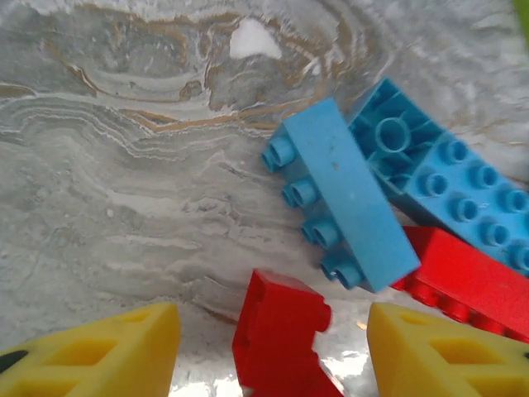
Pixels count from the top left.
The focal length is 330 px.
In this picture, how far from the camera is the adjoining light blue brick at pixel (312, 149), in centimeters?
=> 10.3 cm
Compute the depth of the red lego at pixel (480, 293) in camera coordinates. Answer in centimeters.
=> 11.1 cm
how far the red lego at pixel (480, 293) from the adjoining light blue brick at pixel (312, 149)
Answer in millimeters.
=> 77 mm
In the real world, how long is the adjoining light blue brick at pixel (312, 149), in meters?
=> 0.063 m
